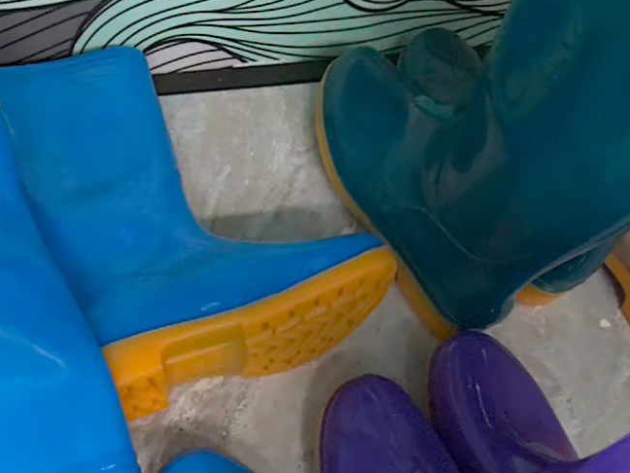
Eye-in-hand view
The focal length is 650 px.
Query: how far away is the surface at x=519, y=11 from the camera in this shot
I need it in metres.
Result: 0.409 m
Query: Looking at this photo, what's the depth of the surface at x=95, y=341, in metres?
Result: 0.376 m
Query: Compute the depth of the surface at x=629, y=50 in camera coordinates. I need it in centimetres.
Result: 34.4 cm
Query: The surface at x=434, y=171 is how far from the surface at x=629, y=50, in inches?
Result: 6.3 in
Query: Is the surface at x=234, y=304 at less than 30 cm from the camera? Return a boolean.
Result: false
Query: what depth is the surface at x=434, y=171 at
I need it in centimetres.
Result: 48.6 cm
